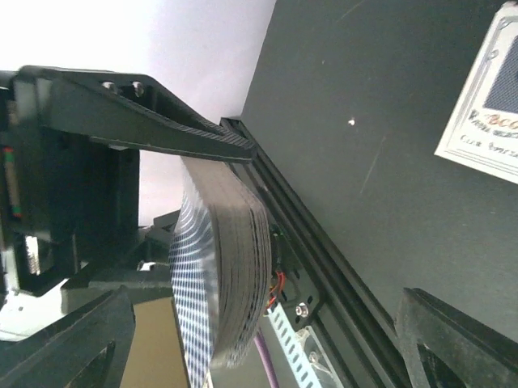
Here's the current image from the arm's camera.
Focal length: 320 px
- Give the pixel coordinates of the deck.
= (222, 283)
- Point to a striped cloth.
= Not in frame
- Check whether the white card at (494, 106) lies right of the TCP. True or false?
= True
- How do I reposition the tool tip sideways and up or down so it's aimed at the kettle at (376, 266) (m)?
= Can't see any kettle
